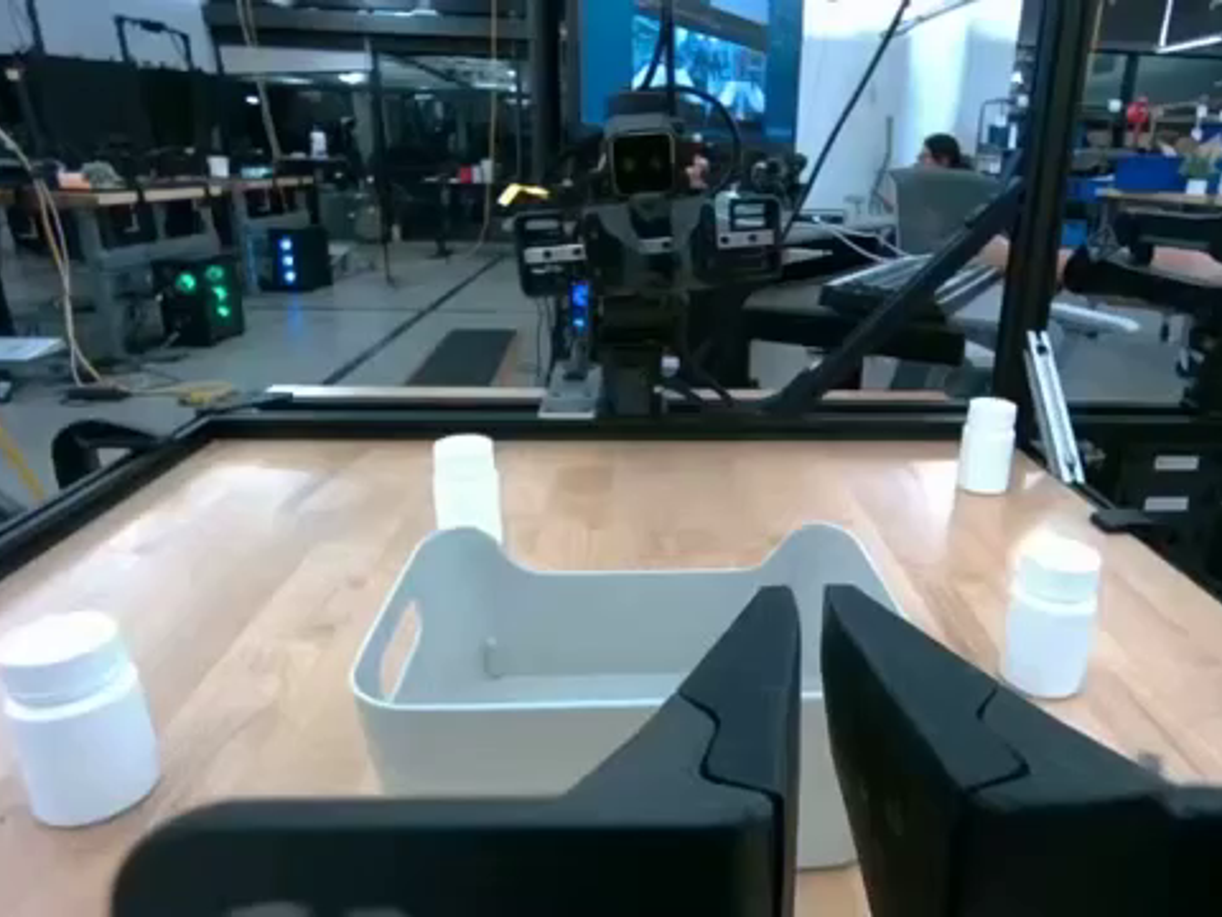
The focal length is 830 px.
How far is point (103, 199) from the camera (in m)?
3.13
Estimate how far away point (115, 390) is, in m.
2.85
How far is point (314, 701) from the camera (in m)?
0.38
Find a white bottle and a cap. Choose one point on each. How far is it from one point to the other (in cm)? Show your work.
White bottle: pixel (77, 711), depth ≈ 29.6 cm
Cap: pixel (62, 653), depth ≈ 29.2 cm
Offset in the image plane ≈ 2.2 cm
Depth offset = 29.6 − 29.2 = 0.4 cm
Distance = √(offset in the image plane² + depth offset²) = √(2.2² + 0.4²) = 2.2 cm
